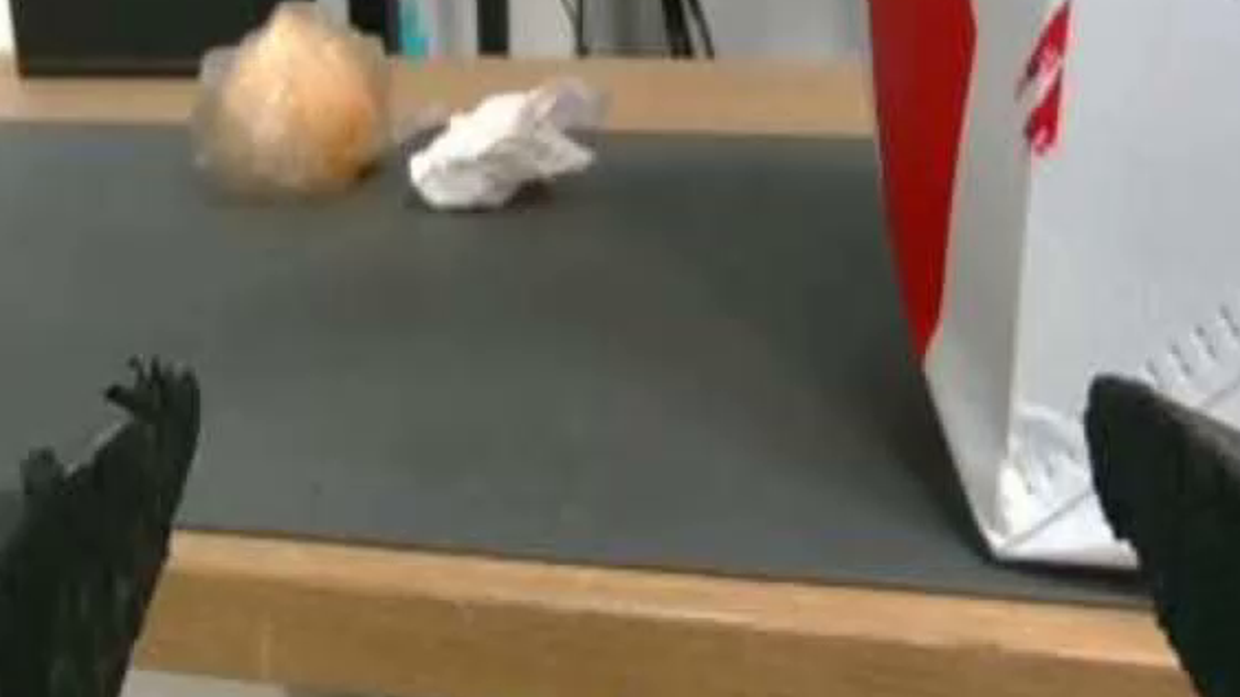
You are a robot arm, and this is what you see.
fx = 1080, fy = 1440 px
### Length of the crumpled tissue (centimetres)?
9.8

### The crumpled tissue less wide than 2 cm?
No.

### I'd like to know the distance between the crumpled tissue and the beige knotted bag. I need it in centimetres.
10.1

